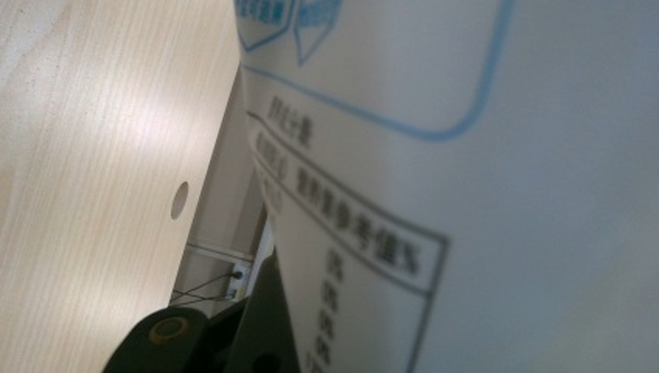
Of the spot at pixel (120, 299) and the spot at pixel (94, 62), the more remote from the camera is the spot at pixel (120, 299).
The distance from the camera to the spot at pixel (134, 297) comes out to 0.35 meters.
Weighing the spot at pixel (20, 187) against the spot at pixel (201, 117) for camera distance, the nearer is the spot at pixel (20, 187).
